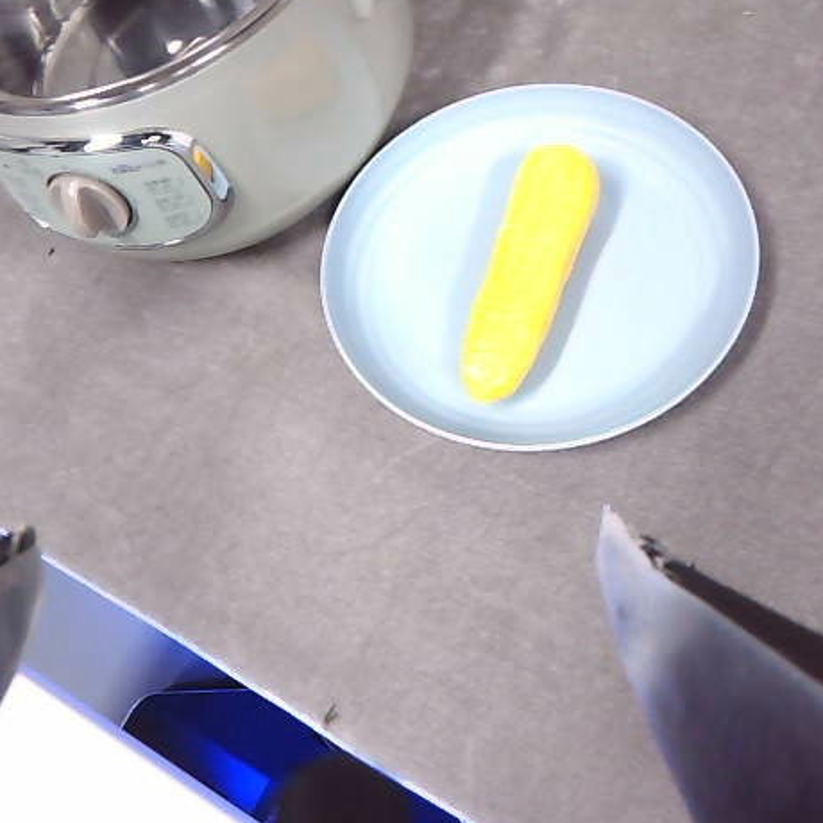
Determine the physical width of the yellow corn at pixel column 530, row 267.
3.6 centimeters
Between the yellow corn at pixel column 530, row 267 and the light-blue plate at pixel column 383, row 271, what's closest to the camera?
The yellow corn
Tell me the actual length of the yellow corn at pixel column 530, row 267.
13.0 centimeters
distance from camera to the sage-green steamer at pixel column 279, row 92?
36.1 centimeters
